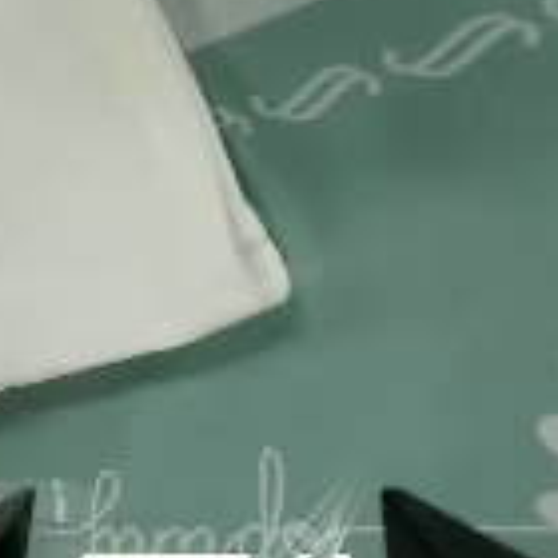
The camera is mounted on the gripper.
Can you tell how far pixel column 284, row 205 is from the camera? 9.9 inches
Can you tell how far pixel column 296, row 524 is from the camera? 11.2 inches
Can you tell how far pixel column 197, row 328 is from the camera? 10.8 inches
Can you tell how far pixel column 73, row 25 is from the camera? 10.1 inches
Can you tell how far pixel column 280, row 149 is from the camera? 9.7 inches
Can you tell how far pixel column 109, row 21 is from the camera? 9.9 inches
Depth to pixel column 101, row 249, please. 11.0 inches
